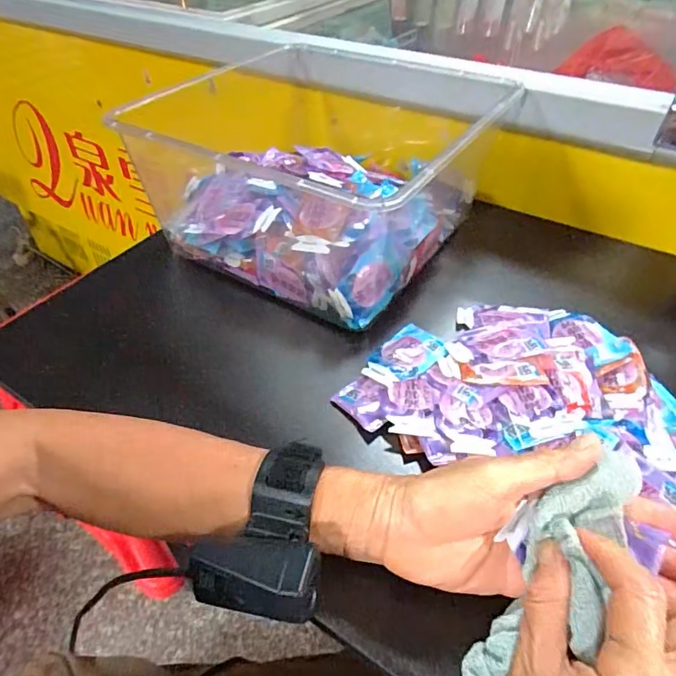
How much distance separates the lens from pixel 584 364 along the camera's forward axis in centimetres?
40.1

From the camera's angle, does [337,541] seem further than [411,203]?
No

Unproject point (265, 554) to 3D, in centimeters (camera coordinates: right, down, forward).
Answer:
(-3.7, 11.0, 24.6)

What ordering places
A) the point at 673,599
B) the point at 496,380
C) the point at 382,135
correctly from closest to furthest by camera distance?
the point at 673,599
the point at 496,380
the point at 382,135

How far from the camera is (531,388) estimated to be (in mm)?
381

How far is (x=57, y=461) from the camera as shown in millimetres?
280

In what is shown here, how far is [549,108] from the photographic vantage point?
1.630 feet

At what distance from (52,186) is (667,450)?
1.31m

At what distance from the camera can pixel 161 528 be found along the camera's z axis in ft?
0.93

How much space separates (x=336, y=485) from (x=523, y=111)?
436 millimetres

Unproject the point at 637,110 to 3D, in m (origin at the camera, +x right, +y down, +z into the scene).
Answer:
(0.280, -0.214, 0.467)

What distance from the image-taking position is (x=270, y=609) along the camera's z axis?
236 mm

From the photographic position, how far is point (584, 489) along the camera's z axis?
25.6 cm

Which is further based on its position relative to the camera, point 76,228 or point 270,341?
point 76,228

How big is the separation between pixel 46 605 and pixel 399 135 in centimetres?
105.3

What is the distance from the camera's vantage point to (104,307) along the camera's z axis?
0.48 metres

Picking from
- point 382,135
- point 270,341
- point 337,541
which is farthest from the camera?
point 382,135

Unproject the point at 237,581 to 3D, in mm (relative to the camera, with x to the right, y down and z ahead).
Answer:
(-50, 121, 240)

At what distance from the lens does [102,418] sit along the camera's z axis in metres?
0.30

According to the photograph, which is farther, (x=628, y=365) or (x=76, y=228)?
(x=76, y=228)

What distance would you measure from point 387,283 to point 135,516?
26.0 cm

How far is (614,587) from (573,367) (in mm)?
210

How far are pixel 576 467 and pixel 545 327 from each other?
0.20 meters
